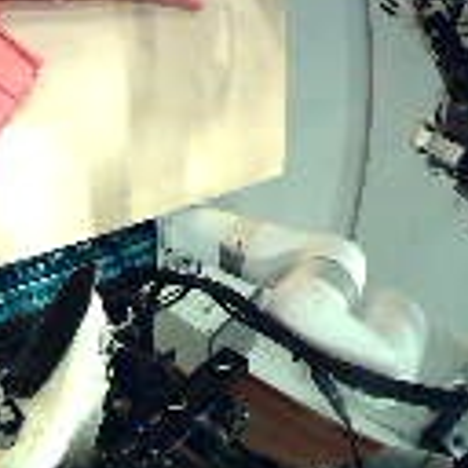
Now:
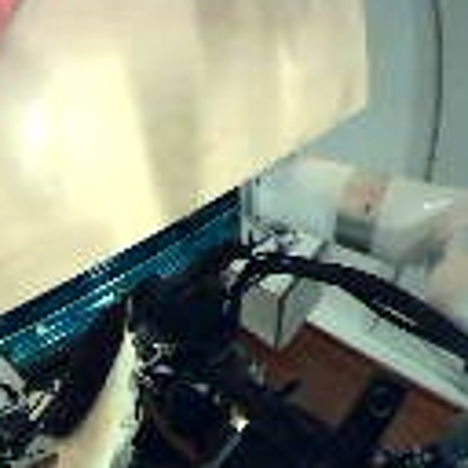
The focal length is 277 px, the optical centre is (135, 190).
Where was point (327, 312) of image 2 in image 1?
[259, 359]
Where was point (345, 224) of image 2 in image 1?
[224, 255]
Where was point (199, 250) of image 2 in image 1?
[124, 268]
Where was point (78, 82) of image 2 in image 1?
[52, 144]
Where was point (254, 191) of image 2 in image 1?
[167, 230]
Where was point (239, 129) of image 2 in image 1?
[152, 183]
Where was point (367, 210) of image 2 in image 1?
[239, 244]
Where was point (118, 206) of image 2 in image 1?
[65, 218]
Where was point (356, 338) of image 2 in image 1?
[286, 384]
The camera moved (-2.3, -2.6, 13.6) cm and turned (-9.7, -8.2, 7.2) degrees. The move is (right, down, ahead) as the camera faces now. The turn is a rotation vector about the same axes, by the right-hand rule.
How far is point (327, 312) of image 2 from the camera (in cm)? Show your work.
Match in image 1: (259, 359)
Lens distortion: too large to triangulate
Depth ~ 121.3 cm
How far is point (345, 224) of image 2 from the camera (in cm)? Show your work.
Match in image 1: (224, 255)
Lens distortion: too large to triangulate
Depth ~ 24.8 cm
